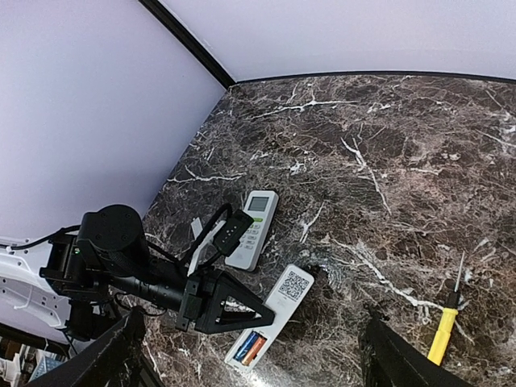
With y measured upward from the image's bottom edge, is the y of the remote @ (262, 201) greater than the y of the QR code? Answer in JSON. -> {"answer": "yes"}
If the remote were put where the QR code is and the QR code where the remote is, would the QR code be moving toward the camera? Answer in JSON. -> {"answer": "no"}
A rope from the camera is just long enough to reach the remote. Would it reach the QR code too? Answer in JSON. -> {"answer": "yes"}
